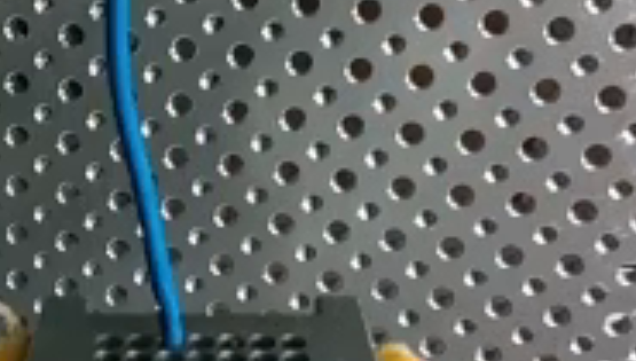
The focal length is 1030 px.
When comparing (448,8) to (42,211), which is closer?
(448,8)

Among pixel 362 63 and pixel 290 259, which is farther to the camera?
pixel 290 259

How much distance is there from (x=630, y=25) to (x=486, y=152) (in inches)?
2.29

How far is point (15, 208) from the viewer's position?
1.237ft

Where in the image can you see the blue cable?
(122, 36)

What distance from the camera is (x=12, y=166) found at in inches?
14.61

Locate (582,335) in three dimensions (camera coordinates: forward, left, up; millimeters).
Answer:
(376, -92, -55)

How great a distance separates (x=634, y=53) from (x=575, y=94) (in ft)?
0.068

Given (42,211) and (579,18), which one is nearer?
(579,18)

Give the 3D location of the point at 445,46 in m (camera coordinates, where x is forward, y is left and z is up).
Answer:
(0.344, -0.040, 0.043)

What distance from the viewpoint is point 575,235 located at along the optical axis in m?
0.363

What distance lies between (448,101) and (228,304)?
0.110m

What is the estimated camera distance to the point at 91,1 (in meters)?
0.347

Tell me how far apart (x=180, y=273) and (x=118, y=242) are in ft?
0.086

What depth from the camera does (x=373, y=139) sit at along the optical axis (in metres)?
0.357

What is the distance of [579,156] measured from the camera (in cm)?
35.3

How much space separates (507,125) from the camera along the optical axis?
35.2cm

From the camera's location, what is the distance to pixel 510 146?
0.354 meters
